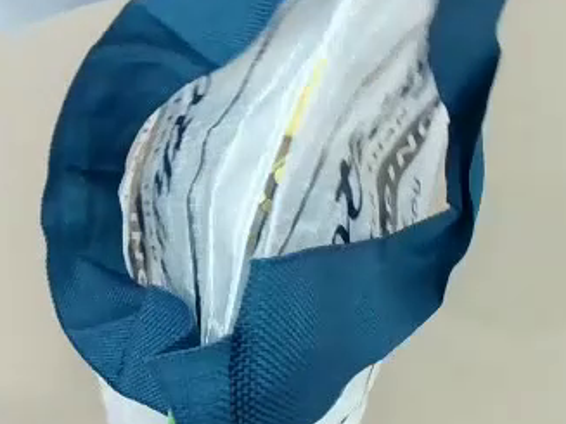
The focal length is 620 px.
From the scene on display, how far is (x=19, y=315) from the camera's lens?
0.55 m

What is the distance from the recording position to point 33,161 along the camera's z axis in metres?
0.55

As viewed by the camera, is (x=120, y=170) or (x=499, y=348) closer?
(x=120, y=170)

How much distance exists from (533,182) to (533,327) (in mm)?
134

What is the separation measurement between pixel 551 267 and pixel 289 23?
50.1 centimetres

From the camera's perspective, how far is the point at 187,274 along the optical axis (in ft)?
0.40

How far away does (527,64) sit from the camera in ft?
1.78

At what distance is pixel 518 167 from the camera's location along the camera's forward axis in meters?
0.54

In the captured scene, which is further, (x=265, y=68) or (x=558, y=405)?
(x=558, y=405)

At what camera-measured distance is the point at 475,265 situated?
1.794 feet

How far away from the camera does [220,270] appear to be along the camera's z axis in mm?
120

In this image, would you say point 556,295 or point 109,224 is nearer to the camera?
point 109,224

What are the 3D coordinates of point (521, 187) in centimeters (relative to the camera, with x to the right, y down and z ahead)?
(21.9, -2.3, 54.4)

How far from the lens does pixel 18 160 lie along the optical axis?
551 millimetres

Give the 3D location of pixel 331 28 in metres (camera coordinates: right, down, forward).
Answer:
(0.010, -0.035, 0.117)

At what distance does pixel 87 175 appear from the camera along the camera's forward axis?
0.414 feet

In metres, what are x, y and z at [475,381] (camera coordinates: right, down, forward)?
(0.180, 0.156, 0.547)

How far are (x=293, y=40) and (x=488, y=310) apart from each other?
483mm

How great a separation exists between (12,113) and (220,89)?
0.50 meters

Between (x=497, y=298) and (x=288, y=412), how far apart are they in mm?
469

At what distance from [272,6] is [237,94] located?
0.02m
